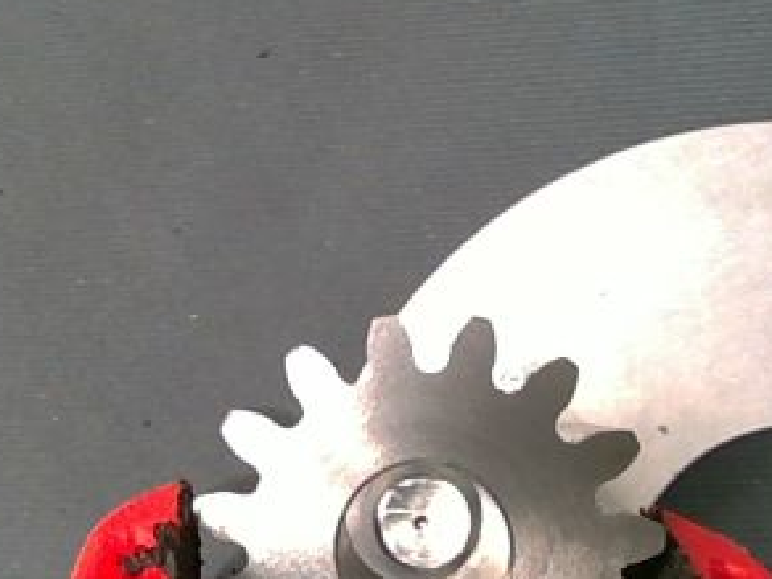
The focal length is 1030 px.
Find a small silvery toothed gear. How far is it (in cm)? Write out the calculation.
Pixel: (432, 575)
Edges: (238, 569), (662, 535)
Size in pixels = sqrt((662 - 238)^2 + (569 - 535)^2) = 425 px
Actual size ≈ 3.6 cm
Distance from the camera = focal length * actual size / size in pixels = 1030 * 3.6 / 425 = 8.7 cm
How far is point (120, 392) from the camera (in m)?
0.154
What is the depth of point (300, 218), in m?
0.155
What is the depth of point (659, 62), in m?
0.153
